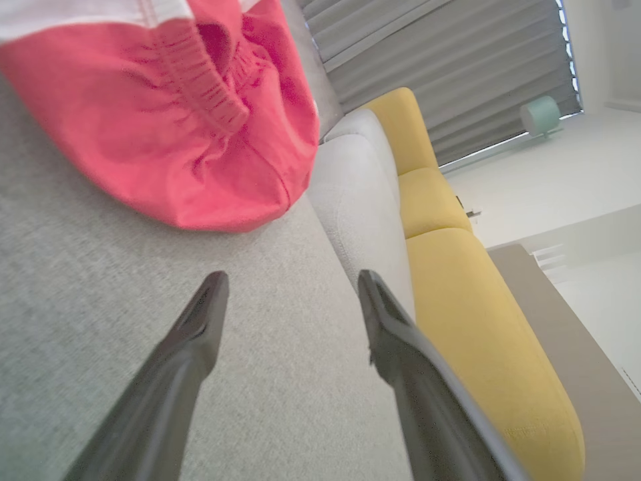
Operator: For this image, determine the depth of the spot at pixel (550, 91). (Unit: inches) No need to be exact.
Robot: 128 in
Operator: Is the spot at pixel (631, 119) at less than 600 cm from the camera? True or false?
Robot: true
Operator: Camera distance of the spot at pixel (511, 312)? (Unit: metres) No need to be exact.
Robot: 1.08 m
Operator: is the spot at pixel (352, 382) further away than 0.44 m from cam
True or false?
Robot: false
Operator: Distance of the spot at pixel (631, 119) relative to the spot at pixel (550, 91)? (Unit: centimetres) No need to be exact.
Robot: 77 cm
